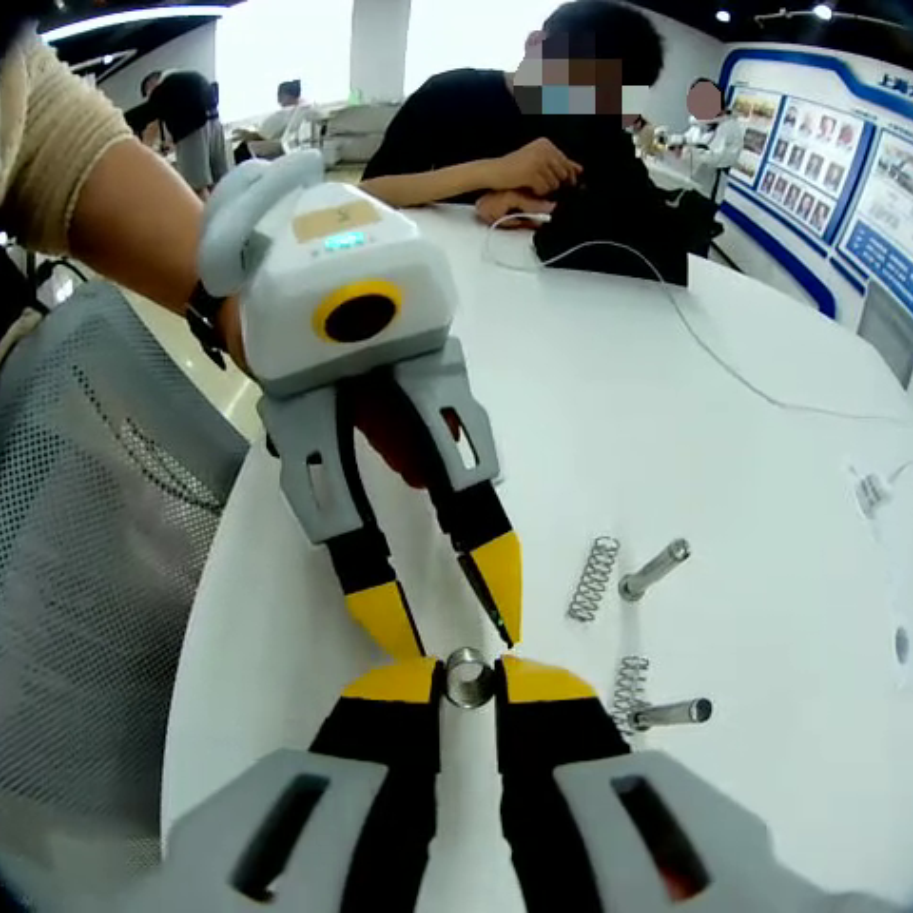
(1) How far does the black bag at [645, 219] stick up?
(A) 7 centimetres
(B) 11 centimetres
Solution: B
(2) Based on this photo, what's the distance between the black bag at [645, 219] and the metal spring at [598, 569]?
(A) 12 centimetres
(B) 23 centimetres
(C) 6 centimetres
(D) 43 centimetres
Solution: D
